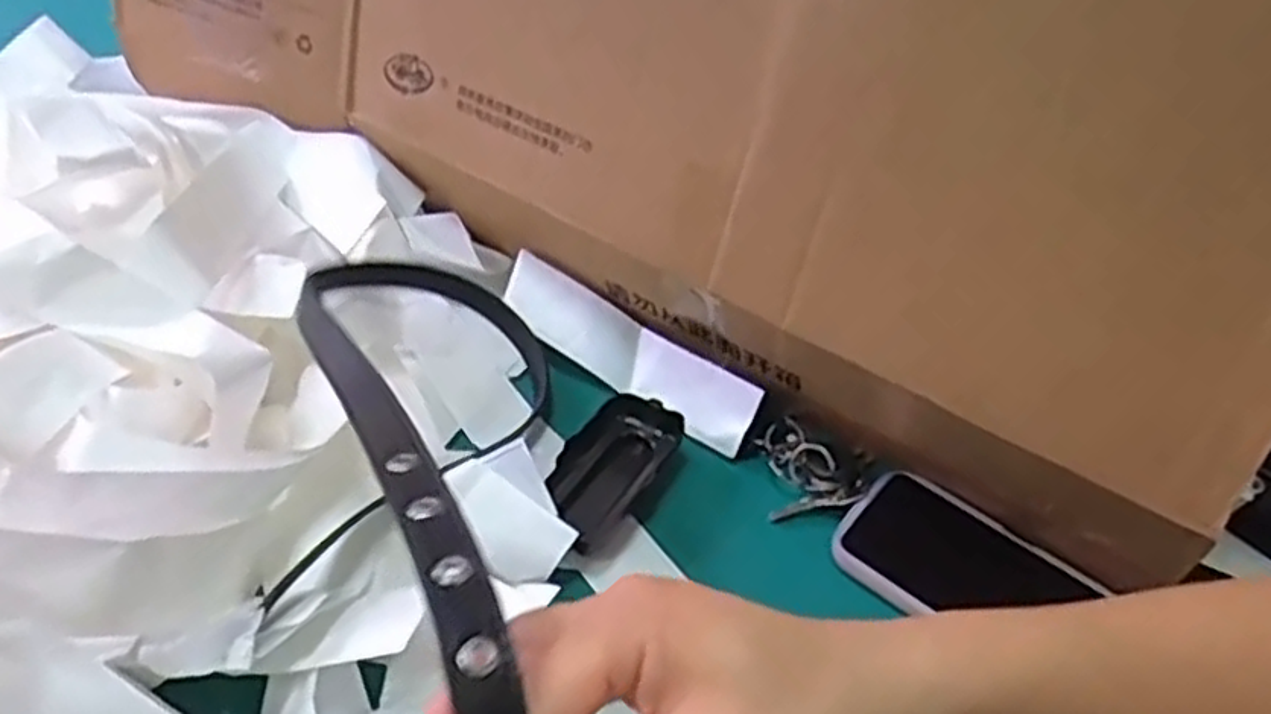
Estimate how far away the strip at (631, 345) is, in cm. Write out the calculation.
Edges: (508, 282), (750, 426)
Physical size ≈ 18.2 cm
Size in pixels = √((750 − 508)² + (426 − 282)²) = 282 px
Focal length ≈ 940 px
Depth = focal length × physical size ÷ size in pixels = 940 × 18.2 ÷ 282 = 60.7 cm
